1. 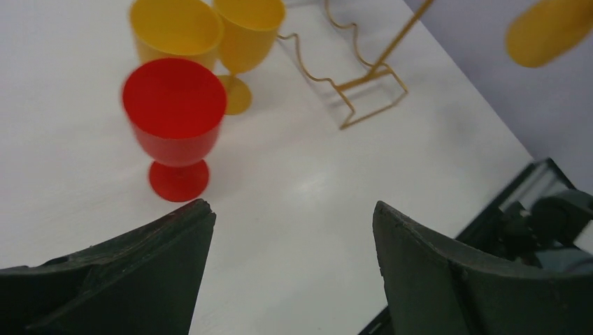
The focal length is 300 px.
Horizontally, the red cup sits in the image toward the left.
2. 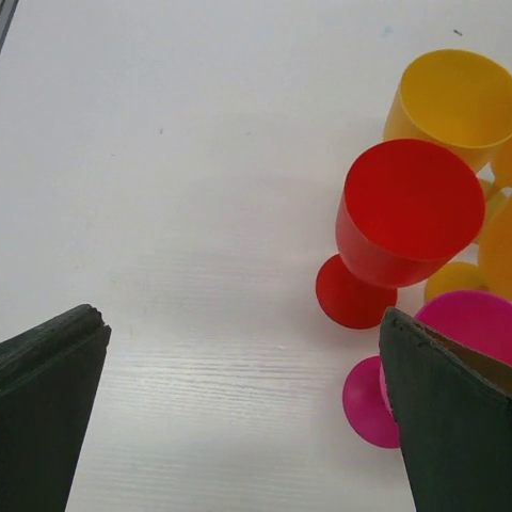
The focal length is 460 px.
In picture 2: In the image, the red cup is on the right.
